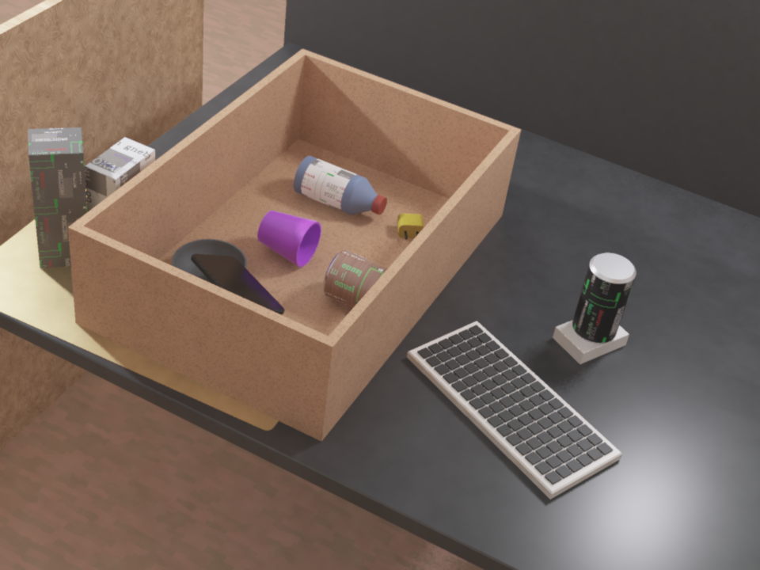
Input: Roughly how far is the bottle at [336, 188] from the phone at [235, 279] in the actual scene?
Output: Measured in 3D, the distance from the bottle at [336, 188] to the phone at [235, 279] is 29 cm.
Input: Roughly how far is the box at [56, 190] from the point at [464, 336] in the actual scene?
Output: Measured in 3D, the distance from the box at [56, 190] to the point at [464, 336] is 61 cm.
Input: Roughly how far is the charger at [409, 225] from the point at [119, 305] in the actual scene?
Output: Measured in 3D, the distance from the charger at [409, 225] to the point at [119, 305] is 50 cm.
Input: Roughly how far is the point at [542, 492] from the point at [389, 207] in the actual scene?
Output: Measured in 3D, the distance from the point at [542, 492] to the point at [389, 207] is 61 cm.
